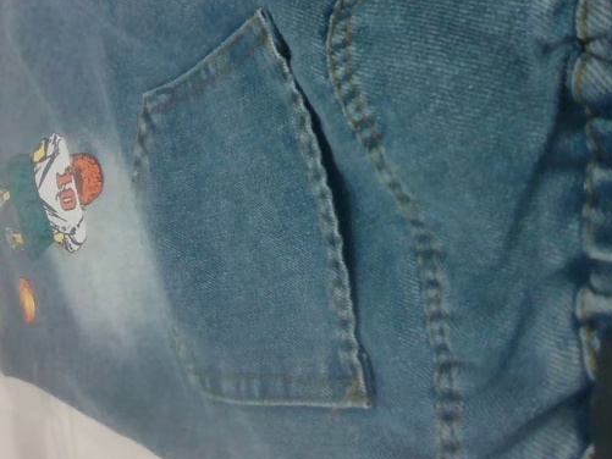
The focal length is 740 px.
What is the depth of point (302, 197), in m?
0.223
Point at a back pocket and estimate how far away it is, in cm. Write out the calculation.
Location: (229, 175)
Edges: (200, 62), (288, 404)
Span in pixels = √((288 - 200)² + (404 - 62)²) = 353 px
True span ≈ 11.7 cm
Distance = focal length × true span / span in pixels = 740 × 11.7 / 353 = 24.5 cm
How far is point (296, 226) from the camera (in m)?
0.228
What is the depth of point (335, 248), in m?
0.214
